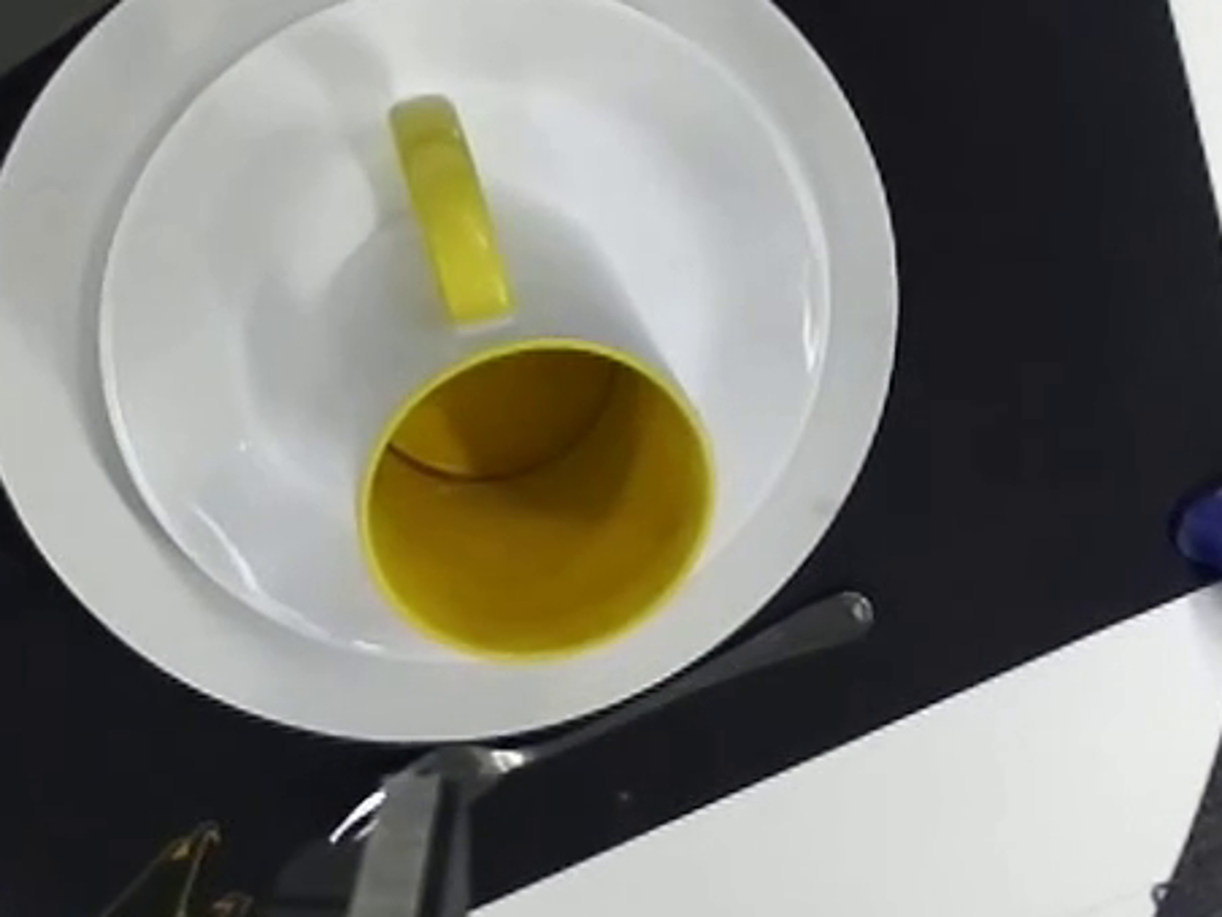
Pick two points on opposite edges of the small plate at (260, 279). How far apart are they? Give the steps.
Physical span ≈ 18.9 cm
Edges: (116, 435), (802, 177)
Span in the image = √((802 − 116)² + (435 − 177)²) = 733 px
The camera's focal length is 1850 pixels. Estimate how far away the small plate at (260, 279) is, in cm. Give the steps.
Depth = focal length × physical span / span in the image = 1850 × 18.9 / 733 = 47.7 cm
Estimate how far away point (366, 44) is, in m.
0.442
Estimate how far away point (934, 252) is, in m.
0.521
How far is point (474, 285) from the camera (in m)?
0.396
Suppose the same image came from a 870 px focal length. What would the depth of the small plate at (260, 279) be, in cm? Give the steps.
Depth = focal length × physical span / span in the image = 870 × 18.9 / 733 = 22.4 cm
